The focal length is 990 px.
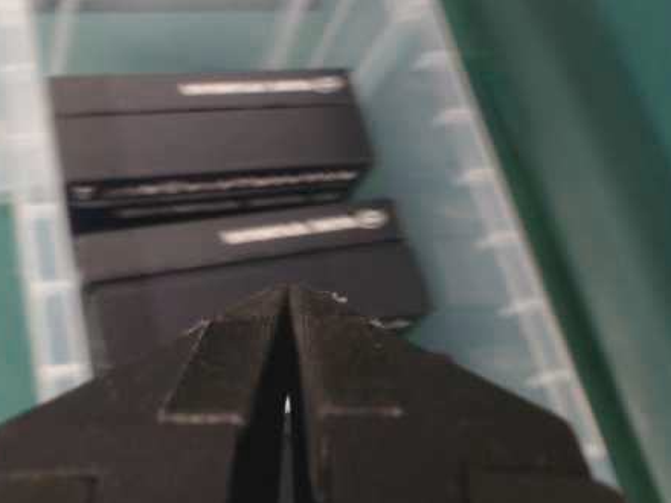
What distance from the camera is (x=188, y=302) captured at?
0.381m

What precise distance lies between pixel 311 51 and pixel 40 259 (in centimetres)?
21.7

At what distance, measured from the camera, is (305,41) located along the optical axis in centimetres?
49.6

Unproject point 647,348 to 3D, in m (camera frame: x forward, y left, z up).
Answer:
(0.558, -0.173, -0.054)

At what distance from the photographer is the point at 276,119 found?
436 mm

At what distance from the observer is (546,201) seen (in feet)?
1.985

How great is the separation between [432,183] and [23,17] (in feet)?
0.592

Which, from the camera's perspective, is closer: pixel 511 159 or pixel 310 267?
pixel 310 267

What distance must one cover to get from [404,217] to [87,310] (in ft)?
0.498

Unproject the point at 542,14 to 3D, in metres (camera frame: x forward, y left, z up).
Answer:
(0.631, -0.130, 0.149)

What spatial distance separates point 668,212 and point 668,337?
0.070 metres

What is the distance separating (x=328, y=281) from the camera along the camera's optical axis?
408mm

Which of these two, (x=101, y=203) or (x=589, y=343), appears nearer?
(x=101, y=203)

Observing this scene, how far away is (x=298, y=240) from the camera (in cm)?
41.2

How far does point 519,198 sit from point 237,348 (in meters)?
0.507

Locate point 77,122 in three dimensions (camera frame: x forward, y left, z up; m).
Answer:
(0.402, 0.106, 0.053)

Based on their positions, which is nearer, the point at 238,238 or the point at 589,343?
the point at 238,238

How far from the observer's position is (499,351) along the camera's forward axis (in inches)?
15.57

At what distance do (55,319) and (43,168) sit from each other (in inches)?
2.33

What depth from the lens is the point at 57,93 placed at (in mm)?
405

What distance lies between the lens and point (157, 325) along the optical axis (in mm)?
373
